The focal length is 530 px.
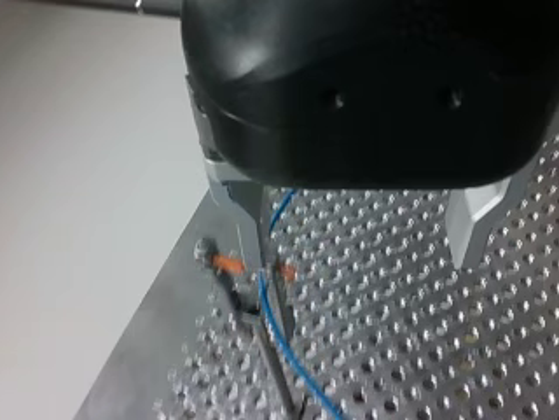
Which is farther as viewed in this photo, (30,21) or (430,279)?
(30,21)

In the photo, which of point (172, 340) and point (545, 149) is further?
point (545, 149)

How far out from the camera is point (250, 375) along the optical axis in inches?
13.40

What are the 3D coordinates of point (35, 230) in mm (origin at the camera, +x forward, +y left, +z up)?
(467, 205, -17)

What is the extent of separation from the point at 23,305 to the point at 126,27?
0.40 meters

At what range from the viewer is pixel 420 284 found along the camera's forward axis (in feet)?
1.20

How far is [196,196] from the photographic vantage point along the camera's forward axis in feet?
1.51

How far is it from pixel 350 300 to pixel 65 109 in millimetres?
384

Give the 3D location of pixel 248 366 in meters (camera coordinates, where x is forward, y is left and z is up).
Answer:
(0.344, 0.020, -0.101)

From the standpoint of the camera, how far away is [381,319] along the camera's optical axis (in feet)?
1.16

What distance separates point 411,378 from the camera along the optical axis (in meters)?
0.32

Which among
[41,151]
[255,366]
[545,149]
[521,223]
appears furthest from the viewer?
[41,151]

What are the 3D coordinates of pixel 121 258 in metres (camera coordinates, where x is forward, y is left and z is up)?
(0.432, 0.125, -0.038)

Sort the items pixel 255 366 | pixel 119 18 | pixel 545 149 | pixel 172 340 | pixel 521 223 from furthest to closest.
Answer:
pixel 119 18 → pixel 545 149 → pixel 521 223 → pixel 172 340 → pixel 255 366

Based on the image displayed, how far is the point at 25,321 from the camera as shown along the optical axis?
40.6cm

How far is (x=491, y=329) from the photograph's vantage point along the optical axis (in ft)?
1.11

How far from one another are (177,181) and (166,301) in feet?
0.43

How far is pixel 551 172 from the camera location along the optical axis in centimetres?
41.9

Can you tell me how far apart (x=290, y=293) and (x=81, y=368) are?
0.496 feet

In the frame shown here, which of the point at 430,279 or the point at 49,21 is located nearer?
the point at 430,279

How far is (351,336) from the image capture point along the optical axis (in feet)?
1.14

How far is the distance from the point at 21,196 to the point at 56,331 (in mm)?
158

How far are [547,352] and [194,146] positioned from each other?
1.127 ft
